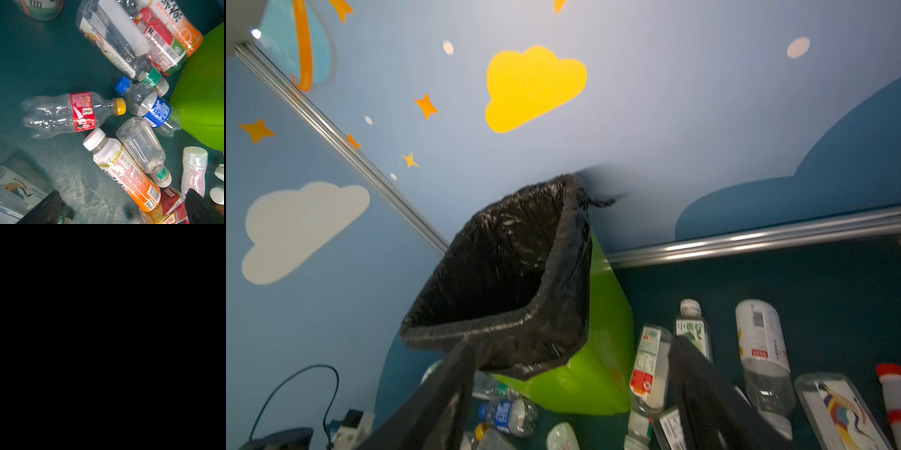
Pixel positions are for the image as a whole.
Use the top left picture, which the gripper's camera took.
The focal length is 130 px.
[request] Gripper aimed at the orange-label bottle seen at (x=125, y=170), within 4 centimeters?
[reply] No.
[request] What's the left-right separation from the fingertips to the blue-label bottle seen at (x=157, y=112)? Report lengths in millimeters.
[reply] Roughly 69 millimeters right for the blue-label bottle seen at (x=157, y=112).
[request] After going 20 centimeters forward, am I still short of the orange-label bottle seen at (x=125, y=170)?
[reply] No.
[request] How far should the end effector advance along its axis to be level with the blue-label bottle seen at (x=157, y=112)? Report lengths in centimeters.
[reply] 15.8 centimeters along the approach axis.
